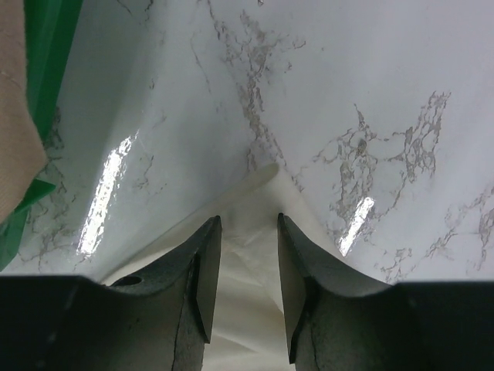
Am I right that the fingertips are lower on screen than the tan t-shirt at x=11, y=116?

Yes

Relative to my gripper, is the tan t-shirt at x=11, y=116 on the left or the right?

Left

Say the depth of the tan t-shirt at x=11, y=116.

66 mm

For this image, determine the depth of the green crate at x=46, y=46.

81 mm

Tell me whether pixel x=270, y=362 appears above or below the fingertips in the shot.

Below

